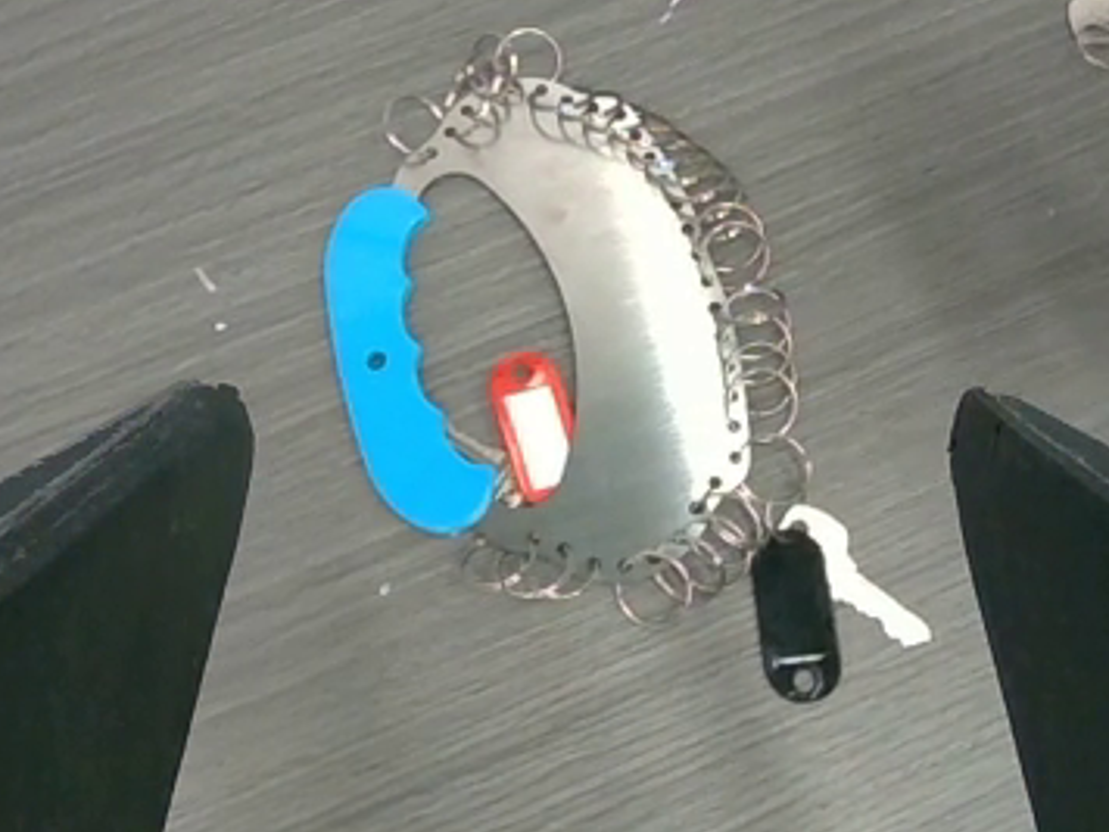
The straight-line distance between the black-tagged key at [792, 581] and the red-tagged key at [531, 394] is 95 mm.
